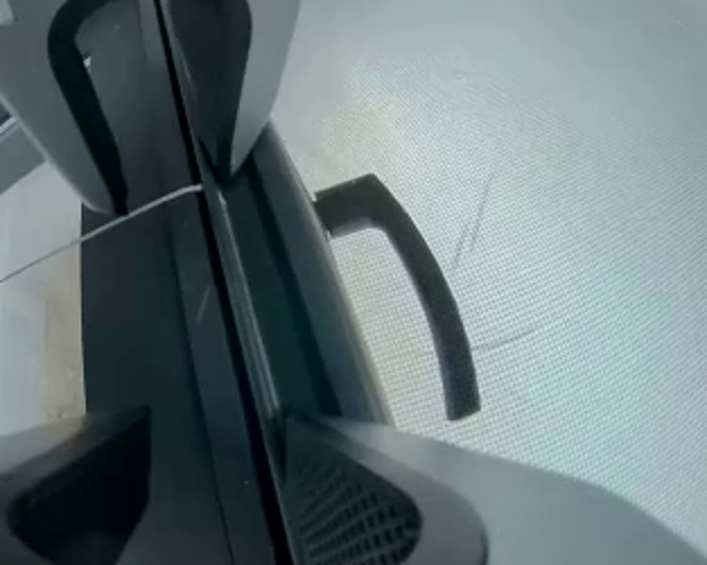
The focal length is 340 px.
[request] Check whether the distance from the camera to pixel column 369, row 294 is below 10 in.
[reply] yep
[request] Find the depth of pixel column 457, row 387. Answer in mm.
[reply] 170 mm
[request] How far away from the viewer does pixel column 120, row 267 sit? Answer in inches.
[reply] 5.0 in
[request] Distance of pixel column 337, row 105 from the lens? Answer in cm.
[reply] 23.7 cm
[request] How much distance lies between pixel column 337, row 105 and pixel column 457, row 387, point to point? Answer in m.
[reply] 0.199 m
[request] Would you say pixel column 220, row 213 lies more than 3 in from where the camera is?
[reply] yep
